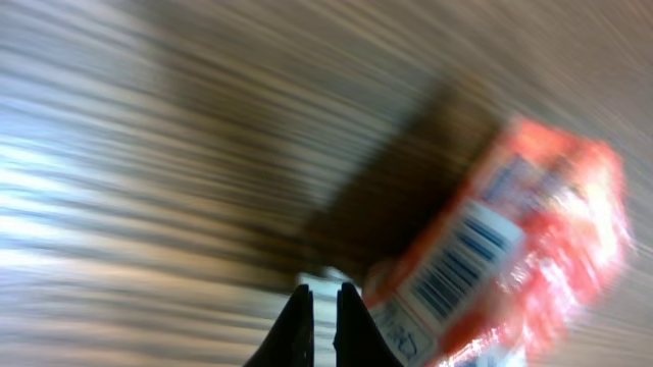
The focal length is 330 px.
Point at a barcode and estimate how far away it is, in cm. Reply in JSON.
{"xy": [476, 245], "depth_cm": 9.3}
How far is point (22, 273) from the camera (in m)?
0.072
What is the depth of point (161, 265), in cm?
8.3
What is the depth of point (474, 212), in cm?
9.7
